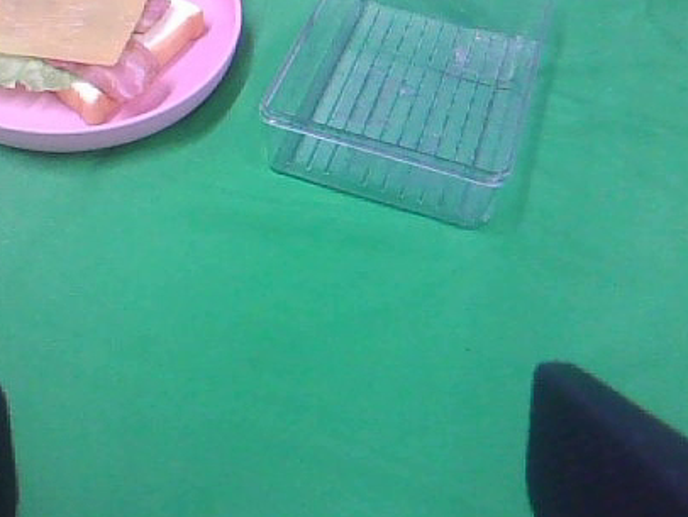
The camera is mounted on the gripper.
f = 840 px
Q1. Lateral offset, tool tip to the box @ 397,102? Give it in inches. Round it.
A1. right by 4

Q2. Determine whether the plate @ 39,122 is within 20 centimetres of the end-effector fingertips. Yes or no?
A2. no

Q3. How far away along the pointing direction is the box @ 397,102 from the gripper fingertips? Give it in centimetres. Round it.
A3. 40

